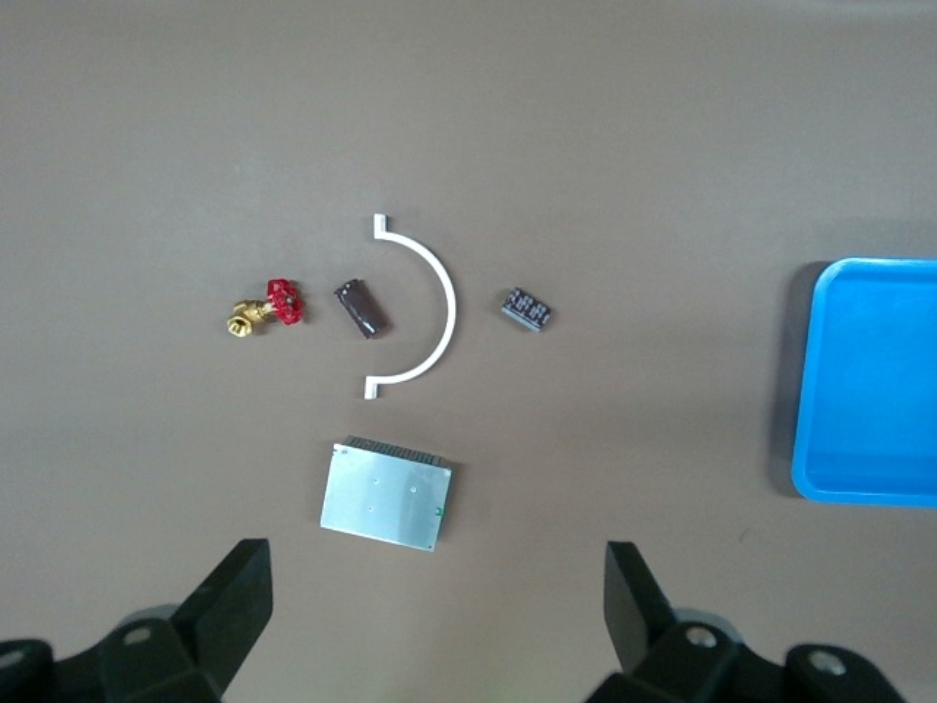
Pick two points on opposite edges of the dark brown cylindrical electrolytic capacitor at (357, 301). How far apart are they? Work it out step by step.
Real size ≈ 6.4 cm
Opposite edges: (345, 283), (379, 333)
Size in pixels = √((379 - 345)² + (333 - 283)²) = 60 px
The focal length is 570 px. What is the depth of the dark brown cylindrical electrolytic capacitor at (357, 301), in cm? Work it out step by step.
Depth = focal length · real size / size in pixels = 570 · 6.4 / 60 = 60.8 cm
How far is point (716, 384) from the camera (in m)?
0.628
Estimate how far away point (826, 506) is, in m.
0.645
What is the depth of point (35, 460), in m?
0.661
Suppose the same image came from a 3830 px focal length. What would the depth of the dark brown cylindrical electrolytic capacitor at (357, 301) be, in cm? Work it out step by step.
Depth = focal length · real size / size in pixels = 3830 · 6.4 / 60 = 408.5 cm
